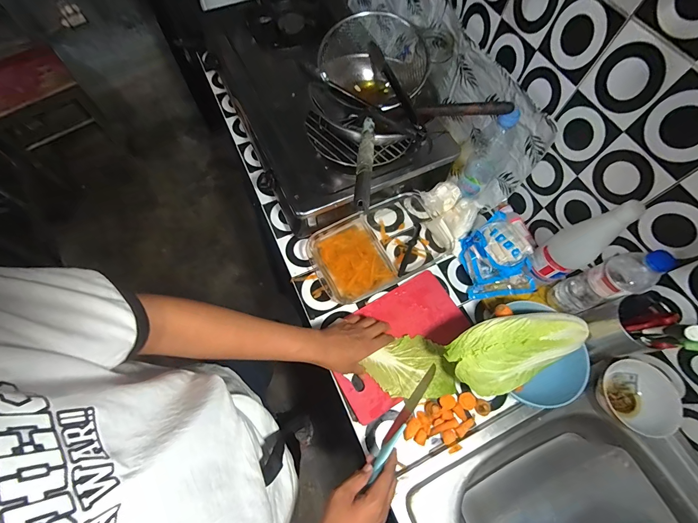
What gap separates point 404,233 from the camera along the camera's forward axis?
724 mm

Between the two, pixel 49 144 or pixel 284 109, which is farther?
pixel 49 144

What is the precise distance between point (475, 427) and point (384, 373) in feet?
0.602

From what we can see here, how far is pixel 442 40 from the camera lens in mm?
730

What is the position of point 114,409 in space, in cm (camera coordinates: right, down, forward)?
(-17.5, 11.1, 23.8)

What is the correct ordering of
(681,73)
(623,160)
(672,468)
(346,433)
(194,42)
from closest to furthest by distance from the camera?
(681,73) → (623,160) → (672,468) → (194,42) → (346,433)

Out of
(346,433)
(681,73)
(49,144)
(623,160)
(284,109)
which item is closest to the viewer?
(681,73)

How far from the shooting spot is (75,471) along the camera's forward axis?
0.603 ft

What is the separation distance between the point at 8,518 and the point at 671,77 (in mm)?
713

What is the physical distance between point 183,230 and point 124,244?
266 millimetres

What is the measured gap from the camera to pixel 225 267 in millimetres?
1560

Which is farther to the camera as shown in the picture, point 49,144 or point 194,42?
point 49,144

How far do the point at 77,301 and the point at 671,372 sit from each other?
83.8 cm

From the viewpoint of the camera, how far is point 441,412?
22.26 inches

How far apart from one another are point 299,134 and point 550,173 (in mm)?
641

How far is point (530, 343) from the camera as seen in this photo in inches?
20.64

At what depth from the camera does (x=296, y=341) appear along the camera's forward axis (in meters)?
0.473

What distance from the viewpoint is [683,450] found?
1.824 feet

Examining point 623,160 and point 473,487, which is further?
point 473,487

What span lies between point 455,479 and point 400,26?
1054mm

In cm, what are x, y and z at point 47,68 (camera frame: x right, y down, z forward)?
(-132.3, -84.9, 140.0)

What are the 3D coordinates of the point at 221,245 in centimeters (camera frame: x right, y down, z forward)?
(-65.0, -7.9, 162.8)

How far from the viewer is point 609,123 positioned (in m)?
0.484
